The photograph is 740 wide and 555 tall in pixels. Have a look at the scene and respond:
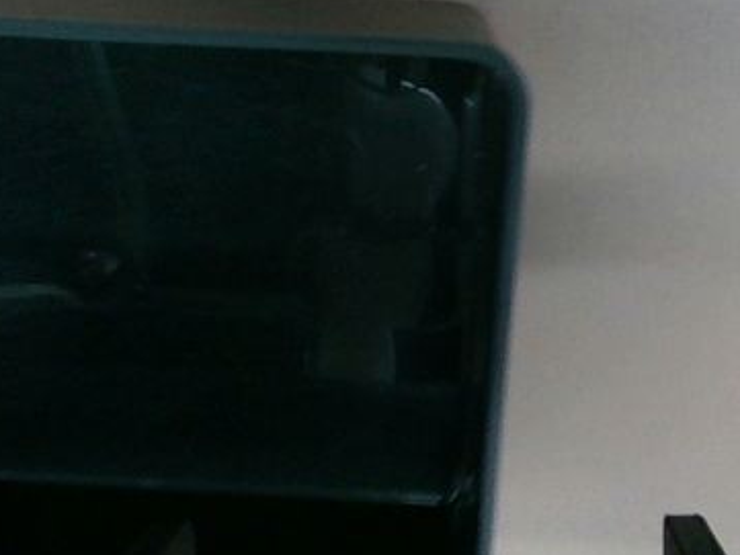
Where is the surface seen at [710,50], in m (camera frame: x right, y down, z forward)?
(0.117, -0.078, 0.257)

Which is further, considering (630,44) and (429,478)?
(429,478)

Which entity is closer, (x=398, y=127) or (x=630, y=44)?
(x=630, y=44)

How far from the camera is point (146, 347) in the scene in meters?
0.343

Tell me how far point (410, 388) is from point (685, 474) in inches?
5.19

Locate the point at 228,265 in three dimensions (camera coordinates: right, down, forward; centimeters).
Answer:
(-5.4, -0.5, 32.0)

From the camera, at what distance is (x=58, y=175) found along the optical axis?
31.1 cm

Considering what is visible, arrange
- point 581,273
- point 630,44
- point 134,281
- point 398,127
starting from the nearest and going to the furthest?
point 630,44 < point 398,127 < point 581,273 < point 134,281

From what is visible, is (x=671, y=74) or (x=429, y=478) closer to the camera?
(x=671, y=74)

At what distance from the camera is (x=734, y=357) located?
313mm

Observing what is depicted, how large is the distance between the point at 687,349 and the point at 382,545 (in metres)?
0.152

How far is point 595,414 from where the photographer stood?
1.104 feet

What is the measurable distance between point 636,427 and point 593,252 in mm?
88

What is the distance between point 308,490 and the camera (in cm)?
36.4

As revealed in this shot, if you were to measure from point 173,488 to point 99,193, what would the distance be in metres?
0.136

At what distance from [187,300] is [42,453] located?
10.7 centimetres

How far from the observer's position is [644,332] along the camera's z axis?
12.34 inches

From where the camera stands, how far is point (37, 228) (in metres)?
0.323

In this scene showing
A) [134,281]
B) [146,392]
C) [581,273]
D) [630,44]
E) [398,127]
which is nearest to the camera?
[630,44]

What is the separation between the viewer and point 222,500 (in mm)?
361

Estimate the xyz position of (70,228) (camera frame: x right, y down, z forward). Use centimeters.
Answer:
(-11.3, -1.9, 32.1)

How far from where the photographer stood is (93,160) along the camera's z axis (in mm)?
307

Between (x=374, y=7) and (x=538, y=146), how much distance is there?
0.259ft
